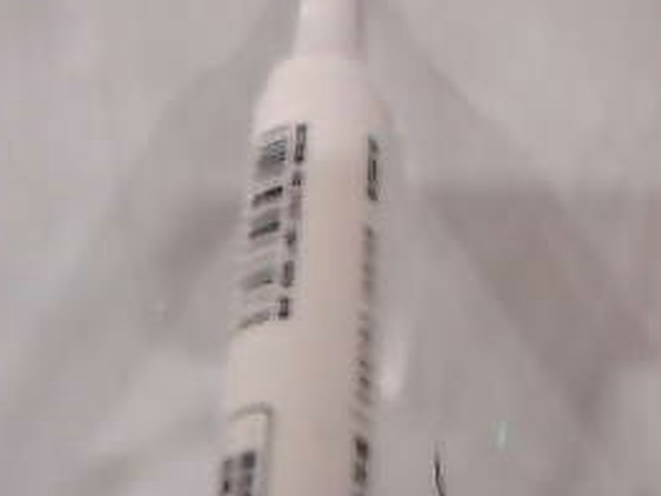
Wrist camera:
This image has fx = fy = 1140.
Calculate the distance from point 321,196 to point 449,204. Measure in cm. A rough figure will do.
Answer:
5 cm
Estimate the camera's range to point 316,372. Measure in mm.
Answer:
97 mm
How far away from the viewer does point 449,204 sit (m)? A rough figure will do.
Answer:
0.15 m
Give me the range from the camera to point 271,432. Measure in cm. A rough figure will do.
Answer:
9 cm
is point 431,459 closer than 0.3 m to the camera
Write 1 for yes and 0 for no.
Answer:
1
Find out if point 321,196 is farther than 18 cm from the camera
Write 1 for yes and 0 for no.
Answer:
0
